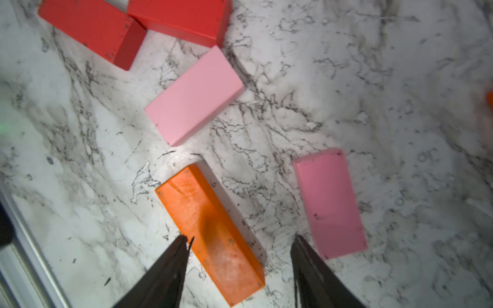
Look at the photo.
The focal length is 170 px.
To back the gripper away from the orange bar seen at (210, 234) along the image's horizontal axis, should it move left or right?
=> Right.
If you use the orange bar seen at (210, 234) as a reference, is the deep pink bar seen at (330, 202) on the left or the right in the photo?
=> Right.
In this image, which way should the gripper move vertically to get farther from the deep pink bar seen at (330, 202)? Answer up or down.
=> Down.
